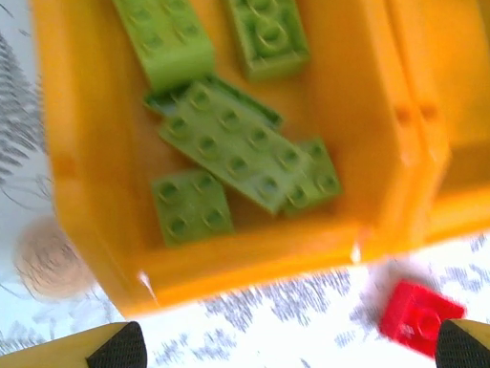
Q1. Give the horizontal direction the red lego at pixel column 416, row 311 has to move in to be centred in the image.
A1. left

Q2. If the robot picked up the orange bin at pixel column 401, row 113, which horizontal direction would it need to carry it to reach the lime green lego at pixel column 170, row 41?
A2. left

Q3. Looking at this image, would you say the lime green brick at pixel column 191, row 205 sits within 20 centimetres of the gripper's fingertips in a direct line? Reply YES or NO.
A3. YES

